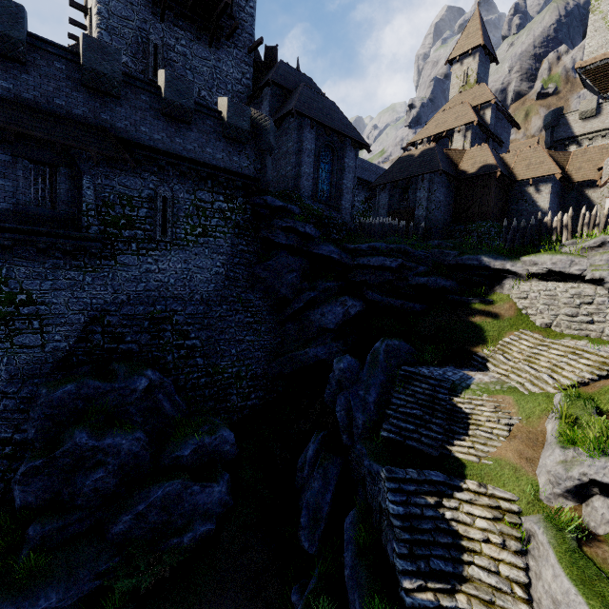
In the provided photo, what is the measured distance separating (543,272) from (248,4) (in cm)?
2707

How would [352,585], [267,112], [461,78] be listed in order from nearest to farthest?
[352,585] < [267,112] < [461,78]

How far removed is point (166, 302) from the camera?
15.6 meters

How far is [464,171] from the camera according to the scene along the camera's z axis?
25.5 meters

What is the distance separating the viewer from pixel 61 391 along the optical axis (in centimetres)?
1145

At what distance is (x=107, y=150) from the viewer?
1255 cm

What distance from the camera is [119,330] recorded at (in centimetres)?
1419

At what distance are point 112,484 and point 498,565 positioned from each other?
12713mm

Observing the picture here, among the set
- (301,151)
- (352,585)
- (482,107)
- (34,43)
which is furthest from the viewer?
(482,107)

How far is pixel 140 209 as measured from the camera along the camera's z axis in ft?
47.5

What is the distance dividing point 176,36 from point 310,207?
548 inches

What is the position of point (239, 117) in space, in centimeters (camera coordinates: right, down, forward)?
(-343, -983, 1602)

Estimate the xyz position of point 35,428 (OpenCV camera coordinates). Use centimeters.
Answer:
(-987, 456, 1118)

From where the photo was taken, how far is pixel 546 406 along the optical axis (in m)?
11.1

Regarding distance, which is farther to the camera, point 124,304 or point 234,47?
point 234,47

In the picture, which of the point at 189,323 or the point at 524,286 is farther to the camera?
the point at 524,286

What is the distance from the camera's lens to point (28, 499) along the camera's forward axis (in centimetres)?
1064

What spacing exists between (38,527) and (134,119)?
52.9ft

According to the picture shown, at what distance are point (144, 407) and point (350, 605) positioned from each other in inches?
404

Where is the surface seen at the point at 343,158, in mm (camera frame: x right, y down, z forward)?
(2769, -10493, 21875)

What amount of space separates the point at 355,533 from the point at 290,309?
464 inches

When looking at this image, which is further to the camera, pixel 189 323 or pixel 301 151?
pixel 301 151

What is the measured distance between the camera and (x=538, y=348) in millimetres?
14914
